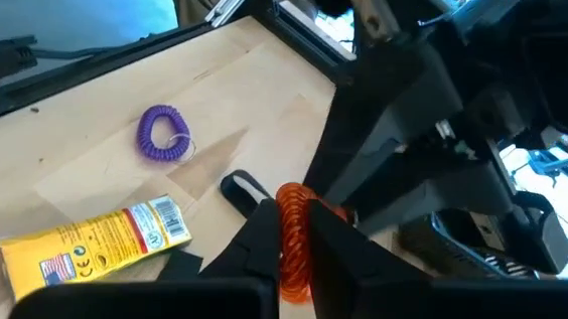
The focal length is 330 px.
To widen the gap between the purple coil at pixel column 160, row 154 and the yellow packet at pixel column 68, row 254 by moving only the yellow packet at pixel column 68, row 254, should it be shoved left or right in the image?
Left.
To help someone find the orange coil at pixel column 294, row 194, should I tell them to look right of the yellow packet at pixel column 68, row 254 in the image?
Yes.
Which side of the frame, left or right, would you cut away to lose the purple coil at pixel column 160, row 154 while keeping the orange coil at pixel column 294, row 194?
Left.
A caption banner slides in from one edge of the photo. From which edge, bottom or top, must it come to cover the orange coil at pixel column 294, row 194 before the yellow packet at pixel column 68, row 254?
Top.
